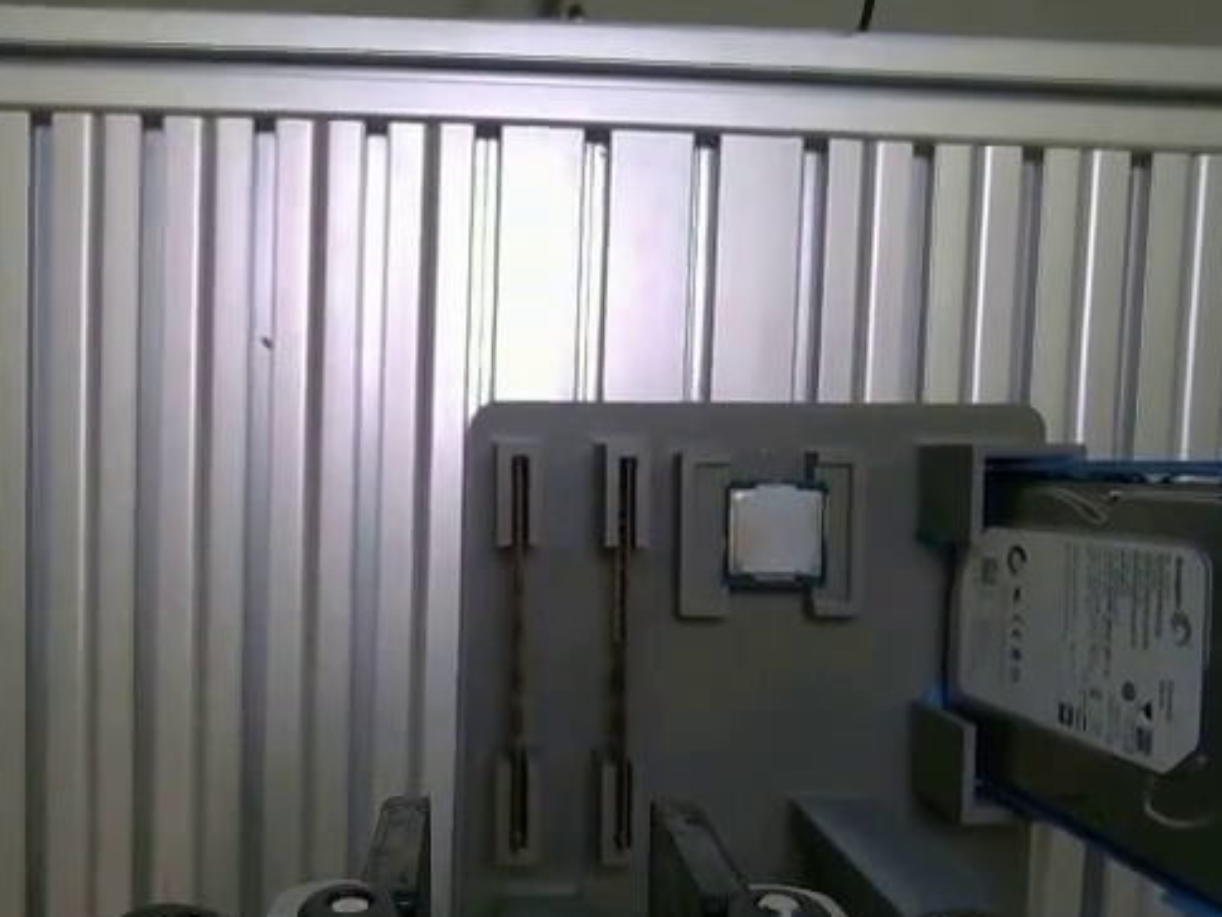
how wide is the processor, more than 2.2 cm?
Yes
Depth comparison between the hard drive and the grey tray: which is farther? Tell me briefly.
The grey tray is further away.
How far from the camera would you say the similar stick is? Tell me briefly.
Close to 35 cm.
